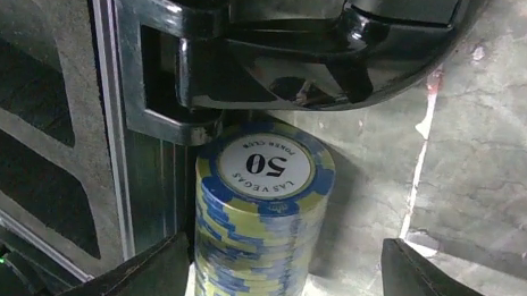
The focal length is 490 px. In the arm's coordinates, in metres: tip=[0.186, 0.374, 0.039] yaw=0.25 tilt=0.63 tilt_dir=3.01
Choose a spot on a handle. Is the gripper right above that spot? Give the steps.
Handle: pixel (345, 36)
Going straight down, the gripper lands at: (282, 244)
Gap right in the picture ≈ 0.017 m
Gap up in the picture ≈ 0.067 m
Picture right, in the arm's axes = (cos(yaw), sin(yaw)) = (cos(0.25), sin(0.25)) = (0.969, 0.247)
Picture up, in the arm's axes = (-sin(yaw), cos(yaw)) = (-0.247, 0.969)
Move = gap right × picture right + gap up × picture up = 0.017 × (0.969, 0.247) + 0.067 × (-0.247, 0.969) = (0.000, 0.069) m
Goal = tip + move = (0.186, 0.374) + (0.000, 0.069) = (0.186, 0.443) m
Distance to move = √(0.000² + 0.069²) = 0.069 m
Lined up (within 0.02 m)? 0.069 ≥ 0.02, so no
